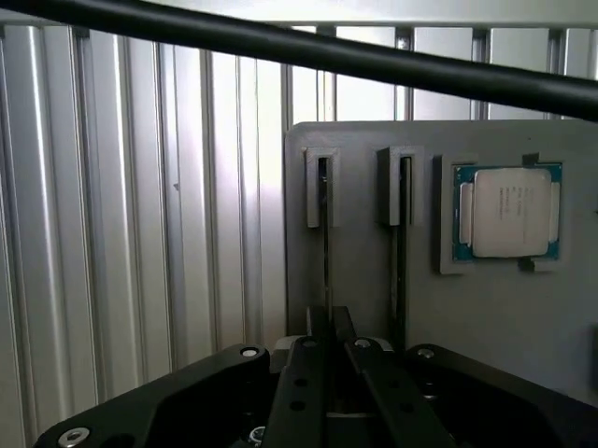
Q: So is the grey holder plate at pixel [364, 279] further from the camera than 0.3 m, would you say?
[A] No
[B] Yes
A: A
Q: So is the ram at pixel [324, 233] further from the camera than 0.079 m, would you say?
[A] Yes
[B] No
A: A
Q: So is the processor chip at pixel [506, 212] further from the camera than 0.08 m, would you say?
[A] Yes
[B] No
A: A
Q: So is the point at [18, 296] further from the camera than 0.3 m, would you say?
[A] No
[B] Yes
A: A
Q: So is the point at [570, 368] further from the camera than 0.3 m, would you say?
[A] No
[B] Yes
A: A
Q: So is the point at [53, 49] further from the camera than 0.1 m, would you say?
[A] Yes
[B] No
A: A
